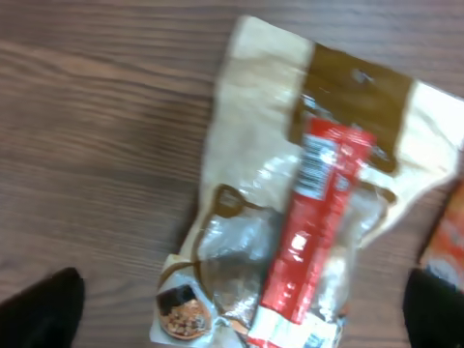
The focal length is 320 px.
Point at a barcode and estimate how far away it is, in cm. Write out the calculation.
Position in the image: (318, 155)
Edge pixels: (311, 197), (321, 138)
Apparent size = √((321 − 311)² + (197 − 138)²) = 60 px
Real size ≈ 3.3 cm
Distance from the camera = focal length × real size / apparent size = 320 × 3.3 / 60 = 17.6 cm
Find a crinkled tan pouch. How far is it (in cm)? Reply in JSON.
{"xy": [290, 80], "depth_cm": 17.8}
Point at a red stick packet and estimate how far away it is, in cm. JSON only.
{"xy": [337, 145], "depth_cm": 16.5}
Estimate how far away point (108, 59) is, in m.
0.195
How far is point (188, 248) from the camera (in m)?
0.214
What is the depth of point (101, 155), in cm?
21.4
